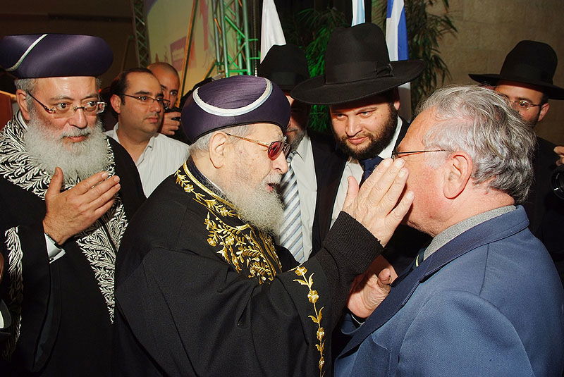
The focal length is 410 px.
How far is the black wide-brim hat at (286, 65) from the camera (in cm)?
142.0
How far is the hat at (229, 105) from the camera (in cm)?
90.0
